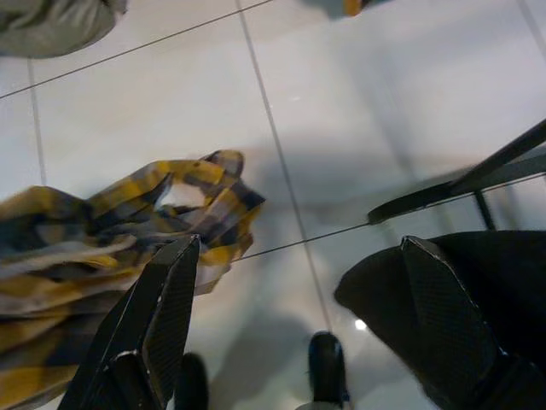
The point at (268, 124) sits 77.4 centimeters from the camera.
Comparing the point at (420, 241) with the point at (398, 149), the object at greater depth is the point at (398, 149).
Judging by eye, the point at (98, 102) is 85.3 centimeters from the camera.
Between the point at (420, 241) and the point at (293, 172), the distance is 64.6 centimeters.
